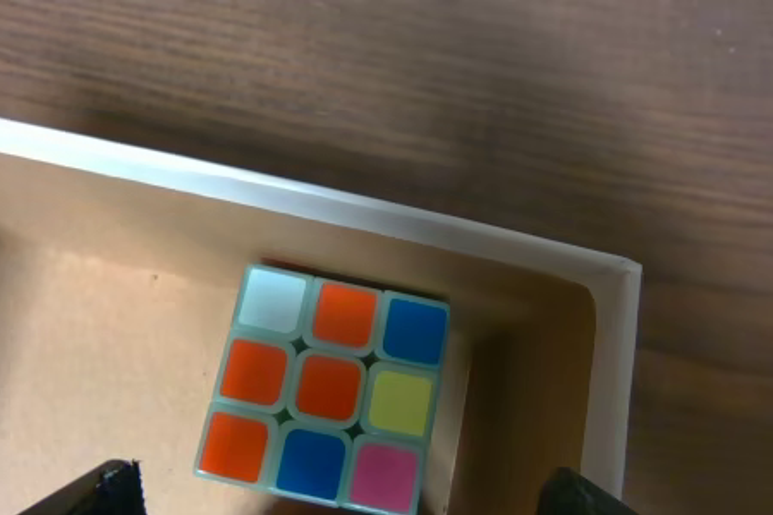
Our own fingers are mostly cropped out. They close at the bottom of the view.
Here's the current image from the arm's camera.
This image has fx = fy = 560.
I need the approach-axis distance from the fingertips to the container at (21, 254). Measure in m.
About 0.117 metres.
Please say whether the container at (21, 254) lies to the right of the robot's hand. Answer yes or no.
No.
If the hand keeps moving straight where it points, how far until the fingertips are level with the colour cube? Measure in m.
About 0.048 metres.
In the wrist cam view, is the container at (21, 254) up or down from where the gripper points, and by how much? Measure in m.
0.005 metres up.
